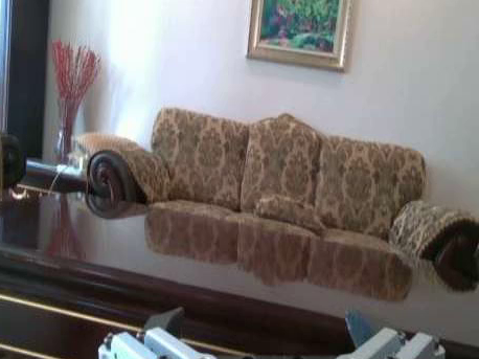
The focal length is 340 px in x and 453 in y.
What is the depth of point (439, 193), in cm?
270.1
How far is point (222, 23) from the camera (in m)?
2.847
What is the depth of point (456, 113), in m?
2.664
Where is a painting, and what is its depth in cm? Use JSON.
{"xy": [301, 4], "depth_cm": 275.0}
